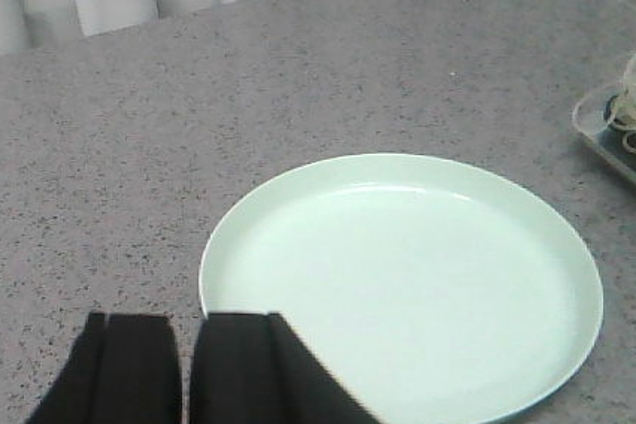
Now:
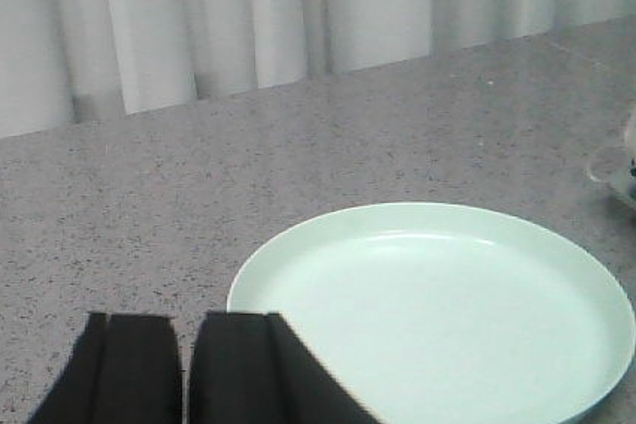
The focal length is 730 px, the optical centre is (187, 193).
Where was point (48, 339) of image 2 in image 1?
[18, 310]
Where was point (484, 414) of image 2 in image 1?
[453, 387]
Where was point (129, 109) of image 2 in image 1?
[86, 30]
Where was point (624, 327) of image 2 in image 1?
[591, 296]
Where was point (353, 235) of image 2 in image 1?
[324, 187]
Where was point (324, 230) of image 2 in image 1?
[295, 184]
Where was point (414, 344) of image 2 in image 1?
[385, 310]
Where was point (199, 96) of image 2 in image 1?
[160, 13]
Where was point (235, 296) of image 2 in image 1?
[207, 265]
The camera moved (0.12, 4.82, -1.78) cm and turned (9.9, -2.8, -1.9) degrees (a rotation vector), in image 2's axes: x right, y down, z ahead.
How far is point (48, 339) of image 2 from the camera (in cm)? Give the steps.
Same point in image 1: (18, 310)
Lens distortion: small
With the camera's turn undone = (18, 310) rotated by (-9.9, 2.8, 1.9) degrees = (43, 437)
Disparity in y = 437 - 339 = 98 px
Pixels from centre = 437 - 193 = 244 px
Depth = (focal length * move down - pixels from centre * move ahead) / disparity = (730 * 4.82 - 244 * (-1.78)) / 98 = (3518.6 - (-434.32)) / 98 = 3952.92 / 98 = 40.3 cm
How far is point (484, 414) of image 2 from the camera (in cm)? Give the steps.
Same point in image 1: (453, 387)
Lens distortion: small
With the camera's turn undone = (453, 387) rotated by (-9.9, 2.8, 1.9) degrees = (504, 546)
Disparity in y = 546 - 414 = 132 px
Pixels from centre = 546 - 193 = 353 px
Depth = (focal length * move down - pixels from centre * move ahead) / disparity = (730 * 4.82 - 353 * (-1.78)) / 132 = (3518.6 - (-628.34)) / 132 = 4146.94 / 132 = 31.4 cm
